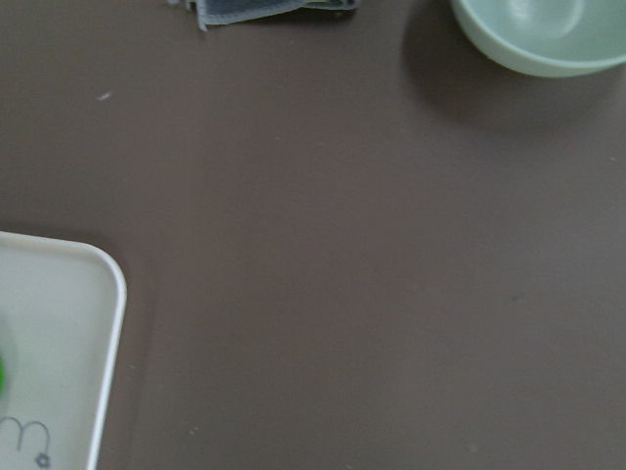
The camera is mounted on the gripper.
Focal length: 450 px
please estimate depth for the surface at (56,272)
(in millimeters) 304 mm
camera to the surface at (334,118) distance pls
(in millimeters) 292 mm
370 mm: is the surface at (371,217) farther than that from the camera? no
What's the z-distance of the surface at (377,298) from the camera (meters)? 0.28 m
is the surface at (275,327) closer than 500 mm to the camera yes
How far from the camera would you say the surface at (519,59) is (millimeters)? 249 mm
